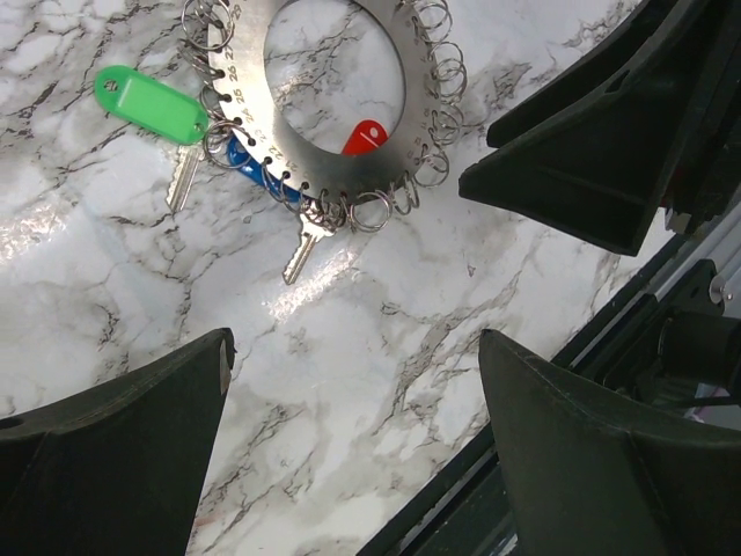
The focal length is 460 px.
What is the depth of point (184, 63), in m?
0.216
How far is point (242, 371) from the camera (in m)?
0.243
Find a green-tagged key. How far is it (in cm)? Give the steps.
Position in the image: (127, 93)
Edges: (140, 125), (161, 83)
Size in pixels = sqrt((161 - 140)^2 + (125 - 83)^2) = 47 px
Real size: about 2.2 cm
Distance from the camera = focal length * real size / size in pixels = 460 * 2.2 / 47 = 21.5 cm
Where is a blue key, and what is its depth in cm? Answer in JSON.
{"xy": [237, 155], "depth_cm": 23.0}
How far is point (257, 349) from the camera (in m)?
0.246
